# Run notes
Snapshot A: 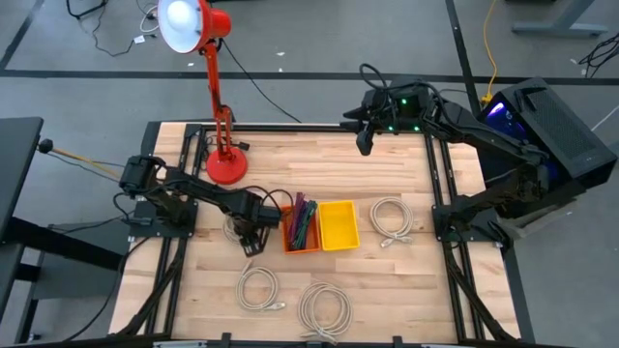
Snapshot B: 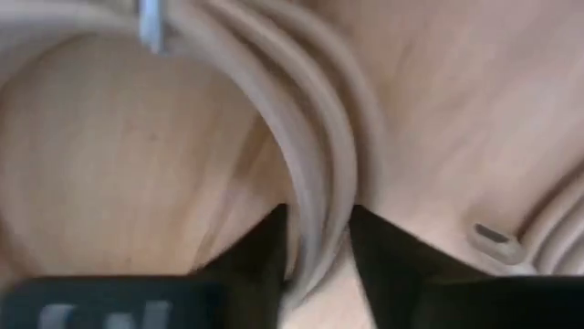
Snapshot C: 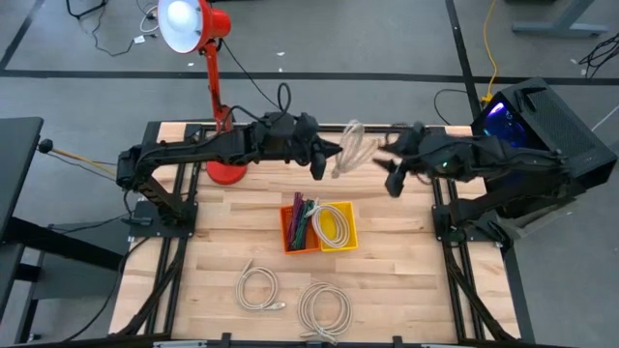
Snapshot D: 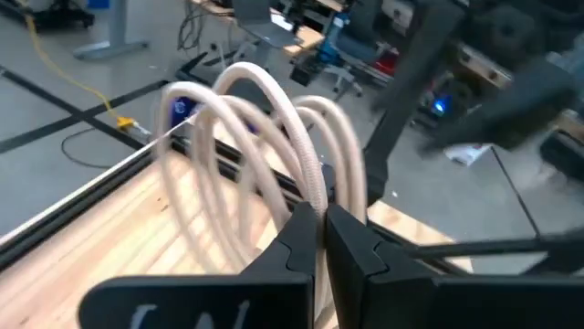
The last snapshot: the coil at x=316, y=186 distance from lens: 10 cm.
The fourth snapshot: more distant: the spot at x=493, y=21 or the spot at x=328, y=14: The spot at x=328, y=14.
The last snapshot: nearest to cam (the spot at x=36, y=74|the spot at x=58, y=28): The spot at x=36, y=74.
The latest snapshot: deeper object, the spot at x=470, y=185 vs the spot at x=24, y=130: The spot at x=470, y=185.
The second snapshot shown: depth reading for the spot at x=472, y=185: 10 cm.
